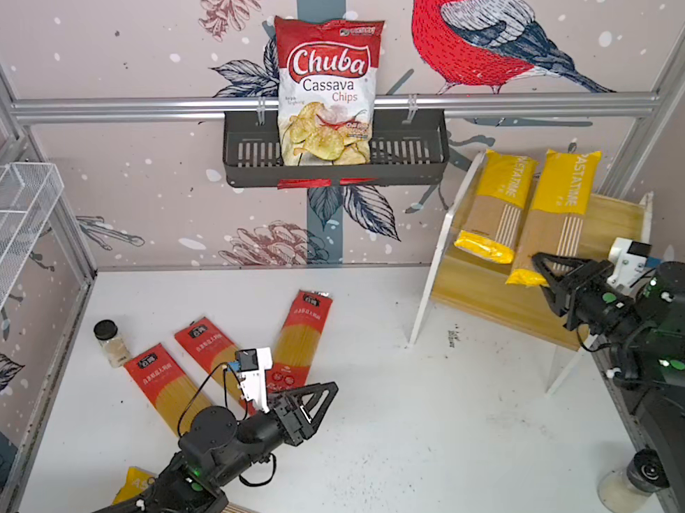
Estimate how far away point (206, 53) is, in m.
0.90
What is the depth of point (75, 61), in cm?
90.2
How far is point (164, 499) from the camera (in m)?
0.60
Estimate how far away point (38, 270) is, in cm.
108.2
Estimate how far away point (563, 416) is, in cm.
97.9
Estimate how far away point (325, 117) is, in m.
0.89
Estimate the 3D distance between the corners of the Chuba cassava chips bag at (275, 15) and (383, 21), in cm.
18.3
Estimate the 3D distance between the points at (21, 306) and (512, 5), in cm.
105.3
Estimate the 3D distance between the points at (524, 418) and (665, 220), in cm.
45.4
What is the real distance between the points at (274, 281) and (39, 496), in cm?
66.8
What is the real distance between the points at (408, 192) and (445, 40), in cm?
32.4
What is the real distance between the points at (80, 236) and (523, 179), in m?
0.97
